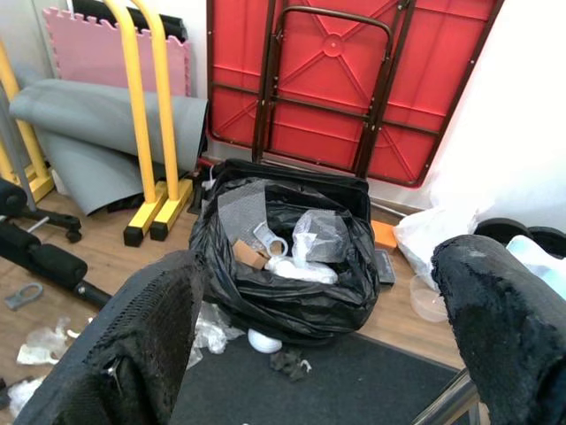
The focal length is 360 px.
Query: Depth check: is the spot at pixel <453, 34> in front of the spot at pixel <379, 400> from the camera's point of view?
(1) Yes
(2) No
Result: (2)
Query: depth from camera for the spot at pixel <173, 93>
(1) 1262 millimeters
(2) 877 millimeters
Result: (1)
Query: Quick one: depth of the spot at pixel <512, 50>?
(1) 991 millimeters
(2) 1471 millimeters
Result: (1)
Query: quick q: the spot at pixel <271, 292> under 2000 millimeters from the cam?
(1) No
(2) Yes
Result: (2)
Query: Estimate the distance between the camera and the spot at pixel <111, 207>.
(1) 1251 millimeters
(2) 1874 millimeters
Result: (1)
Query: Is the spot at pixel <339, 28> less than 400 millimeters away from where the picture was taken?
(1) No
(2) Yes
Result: (1)
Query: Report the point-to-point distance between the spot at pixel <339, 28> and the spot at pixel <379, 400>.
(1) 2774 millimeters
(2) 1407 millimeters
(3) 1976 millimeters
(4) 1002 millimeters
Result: (4)
